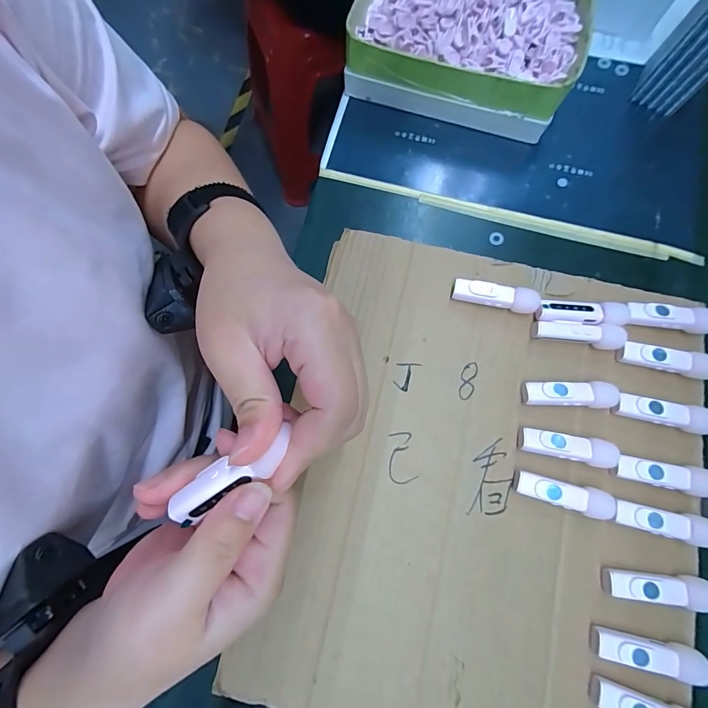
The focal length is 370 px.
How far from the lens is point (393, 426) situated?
28.1 cm

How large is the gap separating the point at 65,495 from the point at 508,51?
523mm

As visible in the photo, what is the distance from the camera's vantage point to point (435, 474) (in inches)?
10.75

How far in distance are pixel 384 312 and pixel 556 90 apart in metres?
0.274

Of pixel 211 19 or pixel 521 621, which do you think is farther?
pixel 211 19

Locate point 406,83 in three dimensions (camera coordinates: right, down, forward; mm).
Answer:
(55, -285, 389)

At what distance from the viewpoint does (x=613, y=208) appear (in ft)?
1.284

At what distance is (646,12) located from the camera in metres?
0.409

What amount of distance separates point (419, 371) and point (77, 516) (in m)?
0.247

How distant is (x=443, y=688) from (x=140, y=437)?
26.4cm

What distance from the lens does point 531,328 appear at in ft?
0.967

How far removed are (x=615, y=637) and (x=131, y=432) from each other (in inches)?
13.38

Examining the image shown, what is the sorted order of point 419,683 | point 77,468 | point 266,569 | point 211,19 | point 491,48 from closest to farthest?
point 266,569
point 77,468
point 419,683
point 491,48
point 211,19

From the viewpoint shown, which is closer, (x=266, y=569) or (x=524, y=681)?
(x=266, y=569)

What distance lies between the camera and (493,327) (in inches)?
11.75

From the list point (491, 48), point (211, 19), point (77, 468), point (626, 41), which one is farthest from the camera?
point (211, 19)

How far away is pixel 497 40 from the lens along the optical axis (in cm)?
37.0

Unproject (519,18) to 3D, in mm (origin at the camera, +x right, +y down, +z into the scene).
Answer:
(165, -335, 371)

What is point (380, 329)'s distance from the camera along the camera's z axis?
29.7 cm

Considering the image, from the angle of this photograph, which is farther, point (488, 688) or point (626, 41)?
point (626, 41)

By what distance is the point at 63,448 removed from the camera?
0.671 ft

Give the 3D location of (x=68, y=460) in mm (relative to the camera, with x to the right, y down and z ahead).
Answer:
(-165, 62, 210)

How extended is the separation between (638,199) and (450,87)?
0.745 ft
